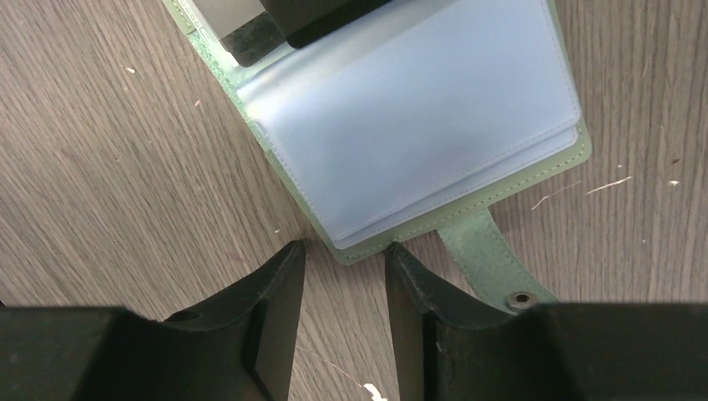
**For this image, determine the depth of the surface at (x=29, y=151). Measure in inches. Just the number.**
5.2

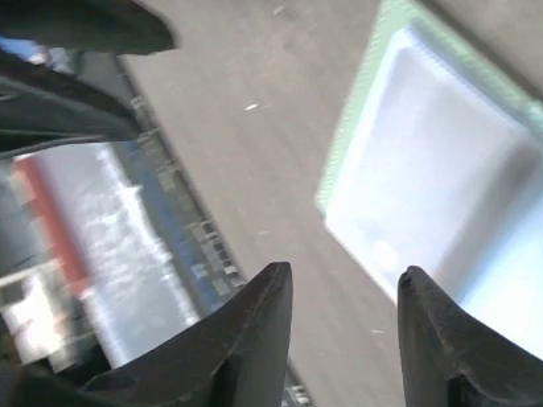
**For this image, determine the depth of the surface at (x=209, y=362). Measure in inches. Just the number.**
3.3

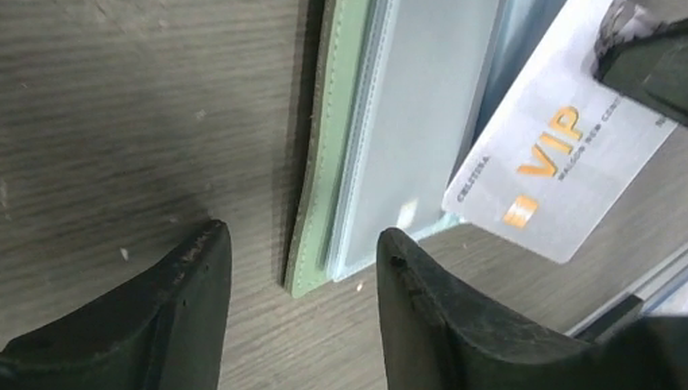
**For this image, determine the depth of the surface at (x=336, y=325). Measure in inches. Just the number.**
8.2

